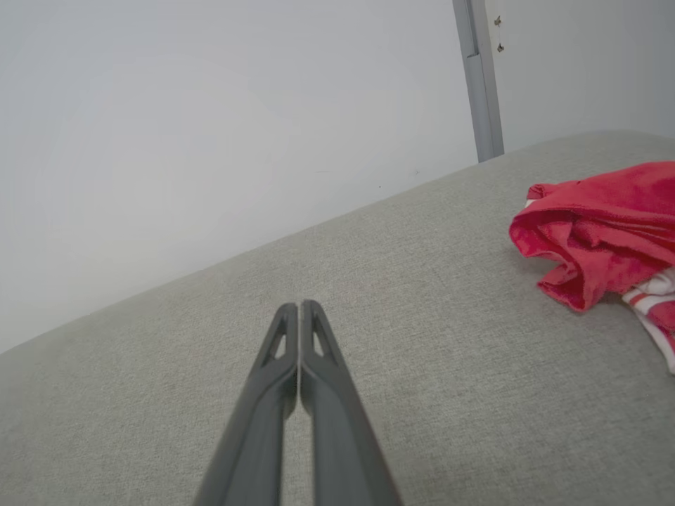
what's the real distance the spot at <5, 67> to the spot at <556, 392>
715 mm
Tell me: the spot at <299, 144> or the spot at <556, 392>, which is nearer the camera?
The spot at <556, 392>
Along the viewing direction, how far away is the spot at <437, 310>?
255 mm
